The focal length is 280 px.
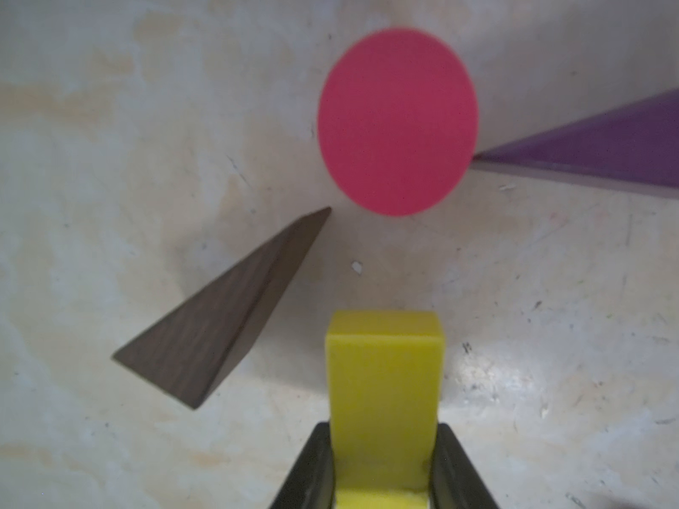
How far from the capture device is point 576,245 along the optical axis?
7.5cm

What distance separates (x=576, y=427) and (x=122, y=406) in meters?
0.176

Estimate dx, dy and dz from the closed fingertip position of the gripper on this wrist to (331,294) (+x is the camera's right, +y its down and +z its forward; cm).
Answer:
(-1.4, -4.3, 0.3)

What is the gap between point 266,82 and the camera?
0.275 ft

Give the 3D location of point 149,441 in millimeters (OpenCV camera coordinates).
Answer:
(-80, 75, 129)

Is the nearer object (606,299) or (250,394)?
(606,299)

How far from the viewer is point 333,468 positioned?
0.079 metres

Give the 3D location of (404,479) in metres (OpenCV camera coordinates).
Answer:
(0.019, 0.059, 0.076)

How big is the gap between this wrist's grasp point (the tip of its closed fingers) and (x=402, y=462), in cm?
1.8

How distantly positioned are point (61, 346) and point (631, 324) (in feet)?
0.667

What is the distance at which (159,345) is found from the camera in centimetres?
7.7

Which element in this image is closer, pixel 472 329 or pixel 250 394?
pixel 472 329

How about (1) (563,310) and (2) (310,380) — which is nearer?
(1) (563,310)

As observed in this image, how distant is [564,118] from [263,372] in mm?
120

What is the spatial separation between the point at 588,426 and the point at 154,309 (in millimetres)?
159

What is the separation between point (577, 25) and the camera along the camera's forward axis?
0.211 ft

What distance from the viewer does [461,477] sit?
6.1cm

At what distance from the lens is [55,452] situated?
14.2cm

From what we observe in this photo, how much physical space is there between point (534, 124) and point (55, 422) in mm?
211

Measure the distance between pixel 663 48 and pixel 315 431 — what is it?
13.0 centimetres

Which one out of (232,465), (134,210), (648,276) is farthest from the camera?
(232,465)

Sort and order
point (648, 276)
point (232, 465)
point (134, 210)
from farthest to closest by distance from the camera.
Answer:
point (232, 465) → point (134, 210) → point (648, 276)

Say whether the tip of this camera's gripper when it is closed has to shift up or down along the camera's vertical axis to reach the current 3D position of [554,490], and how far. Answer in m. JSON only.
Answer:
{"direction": "down", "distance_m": 0.029}

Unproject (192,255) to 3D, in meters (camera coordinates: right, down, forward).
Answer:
(-0.048, 0.001, 0.102)

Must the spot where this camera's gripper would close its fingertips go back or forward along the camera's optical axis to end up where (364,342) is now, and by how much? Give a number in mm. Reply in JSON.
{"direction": "back", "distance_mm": 21}

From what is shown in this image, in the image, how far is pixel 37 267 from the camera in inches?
4.55

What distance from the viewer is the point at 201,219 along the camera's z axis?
9.8 centimetres
